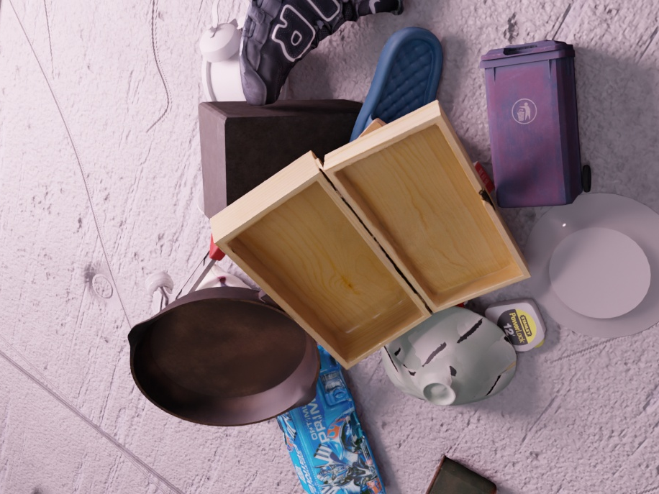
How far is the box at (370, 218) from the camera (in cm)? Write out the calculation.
Edge pixels: (223, 252), (455, 133)
Actual size ~ 27.4 cm
Apparent size = sqrt((455 - 223)**2 + (252 - 133)**2) = 261 px
Focal length ~ 660 px
Distance = focal length * actual size / apparent size = 660 * 27.4 / 261 = 69.3 cm
